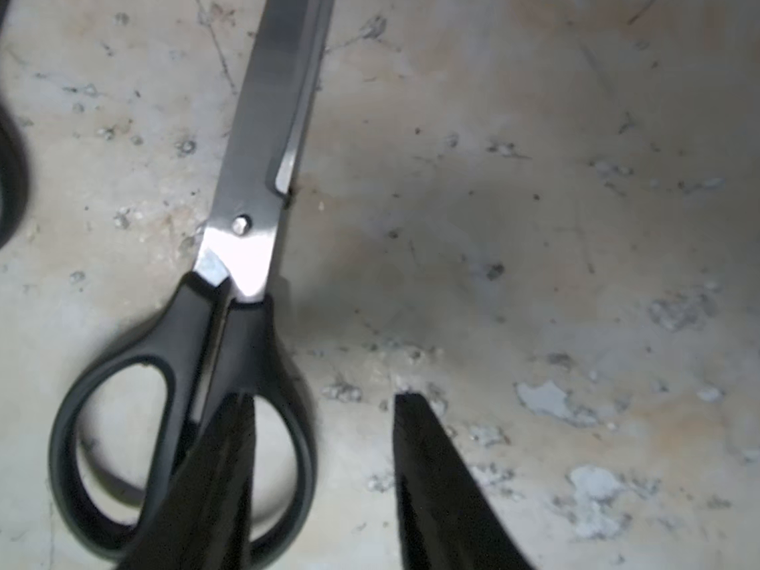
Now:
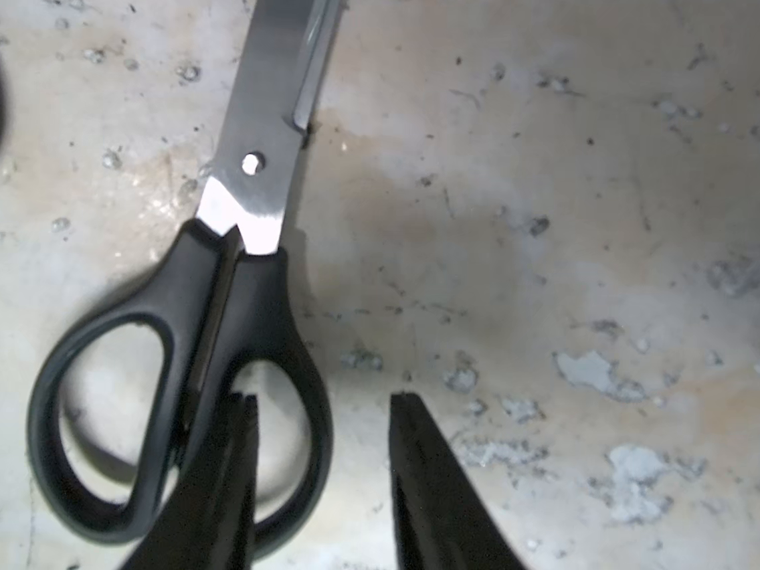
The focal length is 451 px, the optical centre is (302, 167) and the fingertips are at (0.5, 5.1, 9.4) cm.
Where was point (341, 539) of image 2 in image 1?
[328, 555]
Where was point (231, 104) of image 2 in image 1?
[223, 171]
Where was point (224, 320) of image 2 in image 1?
[219, 359]
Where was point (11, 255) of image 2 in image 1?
[34, 305]
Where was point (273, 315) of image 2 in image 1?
[262, 354]
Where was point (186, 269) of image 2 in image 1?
[185, 316]
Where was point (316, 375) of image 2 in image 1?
[302, 405]
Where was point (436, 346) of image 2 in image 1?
[408, 379]
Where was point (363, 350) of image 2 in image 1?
[344, 383]
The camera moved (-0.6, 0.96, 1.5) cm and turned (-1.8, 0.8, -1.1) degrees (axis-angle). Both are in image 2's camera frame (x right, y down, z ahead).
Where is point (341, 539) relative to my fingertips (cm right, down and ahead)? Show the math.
In image 1: (328, 555)
Lens distortion: small
With the camera's turn undone = (328, 555) rotated by (1.8, -0.8, 1.1) degrees = (314, 531)
Parallax in x = 314 - 341 = -27 px
Pixels from centre = 314 - 302 = 12 px
Depth = (focal length * move right - pixels from centre * move ahead) / parallax = (451 * (-0.6) - 12 * 1.5) / (-27) = (-270.6 - 18) / (-27) = -288.6 / (-27) = 10.7 cm
Right of the camera ~ 0.9 cm
Down from the camera ~ 8.2 cm
From the fingertips = (right, down, depth) - fingertips = (0.9, 8.2, 10.7) - (0.5, 5.1, 9.4) = (0.4, 3.1, 1.3) cm
Would closing now pinch that exact spot? no
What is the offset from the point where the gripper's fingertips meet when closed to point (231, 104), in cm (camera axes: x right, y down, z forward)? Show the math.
In image 1: (223, 171)
Lens distortion: small
With the camera's turn undone = (223, 171) rotated by (1.8, -0.8, 1.1) degrees = (217, 155)
Parallax in y = 155 - 104 = 51 px
Pixels from centre = 155 - 167 = -12 px
Depth = (focal length * move down - pixels from centre * move ahead) / parallax = (451 * 0.96 - (-12) * 1.5) / 51 = (432.96 - (-18)) / 51 = 450.96 / 51 = 8.8 cm
Right of the camera = (x - centre x) * depth / focal length = (231 - 302) * 8.8 / 451 = -1.4 cm
Down from the camera = (y - centre y) * depth / focal length = (104 - 167) * 8.8 / 451 = -1.2 cm
From the fingertips = (right, down, depth) - fingertips = (-1.4, -1.2, 8.8) - (0.5, 5.1, 9.4) = (-1.9, -6.3, -0.6) cm
Would closing now pinch that exact spot? no
